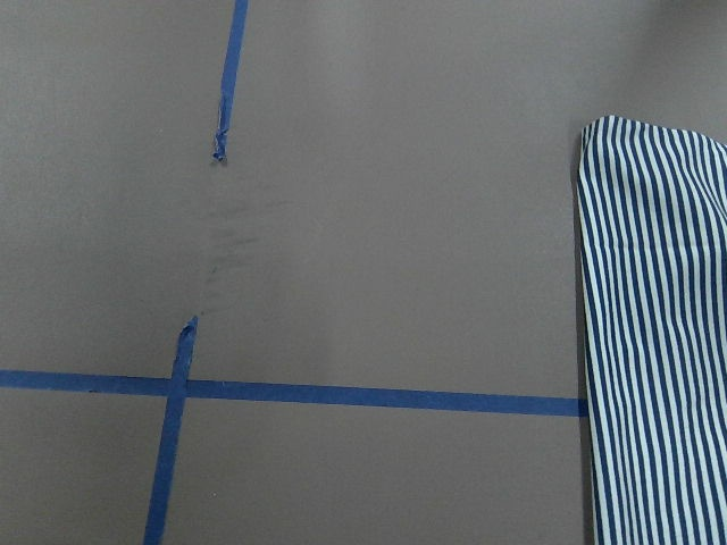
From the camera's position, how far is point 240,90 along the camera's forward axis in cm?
36.9

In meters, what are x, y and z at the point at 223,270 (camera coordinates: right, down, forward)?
(-0.086, -0.003, 0.324)

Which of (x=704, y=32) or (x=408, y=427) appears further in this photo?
(x=704, y=32)

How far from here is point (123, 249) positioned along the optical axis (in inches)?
12.93

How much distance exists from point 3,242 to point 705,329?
42.9 centimetres

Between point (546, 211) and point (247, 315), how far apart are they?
199mm

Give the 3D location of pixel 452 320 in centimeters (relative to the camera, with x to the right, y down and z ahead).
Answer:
(5.3, 2.7, 31.4)

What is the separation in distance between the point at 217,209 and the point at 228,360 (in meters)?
0.098

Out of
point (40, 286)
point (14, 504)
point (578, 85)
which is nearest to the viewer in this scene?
point (14, 504)

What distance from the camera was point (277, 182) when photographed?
1.131ft

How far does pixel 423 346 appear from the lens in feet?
1.012

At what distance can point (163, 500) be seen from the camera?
0.280 m

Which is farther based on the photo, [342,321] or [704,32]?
[704,32]

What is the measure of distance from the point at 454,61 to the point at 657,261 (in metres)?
0.193

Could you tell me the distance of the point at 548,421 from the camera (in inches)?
11.58

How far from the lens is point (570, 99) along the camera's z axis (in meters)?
0.368

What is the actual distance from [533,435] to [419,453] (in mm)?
64

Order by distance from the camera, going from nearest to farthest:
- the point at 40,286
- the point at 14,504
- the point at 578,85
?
the point at 14,504 → the point at 40,286 → the point at 578,85

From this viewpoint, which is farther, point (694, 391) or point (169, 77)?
point (169, 77)

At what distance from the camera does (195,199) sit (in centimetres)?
34.0

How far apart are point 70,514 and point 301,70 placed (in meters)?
0.309

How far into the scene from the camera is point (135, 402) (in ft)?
0.975

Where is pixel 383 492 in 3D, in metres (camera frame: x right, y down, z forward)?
(0.010, 0.116, 0.282)
